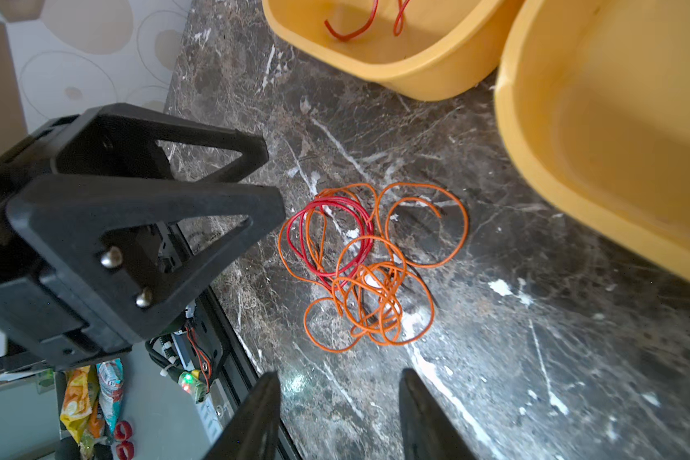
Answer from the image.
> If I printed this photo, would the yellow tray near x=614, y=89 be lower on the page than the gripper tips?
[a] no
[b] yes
[a]
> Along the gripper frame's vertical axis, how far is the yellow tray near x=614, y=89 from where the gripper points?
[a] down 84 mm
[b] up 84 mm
[b]
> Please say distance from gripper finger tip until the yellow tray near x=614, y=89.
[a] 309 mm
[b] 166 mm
[b]
